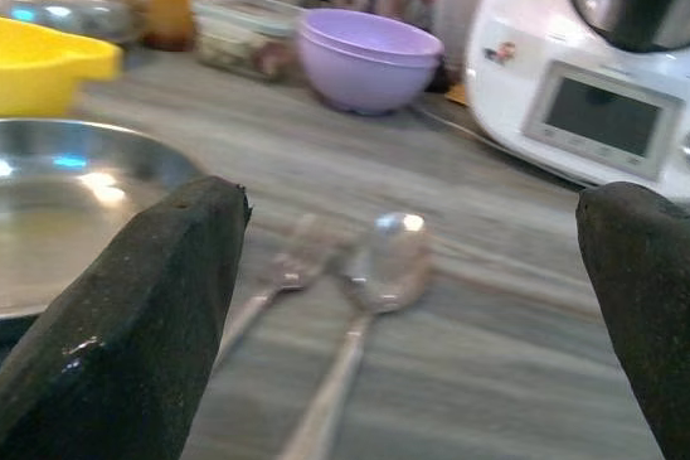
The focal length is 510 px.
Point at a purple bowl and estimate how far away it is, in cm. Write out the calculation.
Location: (364, 62)
Edge pixels: (296, 46), (429, 80)
Size in the image = sqrt((429 - 296)^2 + (80 - 46)^2) = 137 px
Physical size ≈ 13.0 cm
Depth = focal length * physical size / size in the image = 510 * 13.0 / 137 = 48.4 cm
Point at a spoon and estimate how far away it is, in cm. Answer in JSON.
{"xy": [358, 324], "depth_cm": 22.9}
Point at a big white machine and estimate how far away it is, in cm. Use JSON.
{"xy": [623, 43], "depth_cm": 47.1}
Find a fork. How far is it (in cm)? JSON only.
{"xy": [273, 281], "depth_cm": 24.0}
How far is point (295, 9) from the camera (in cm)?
59.1
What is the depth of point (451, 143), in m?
0.495
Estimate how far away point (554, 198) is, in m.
0.432
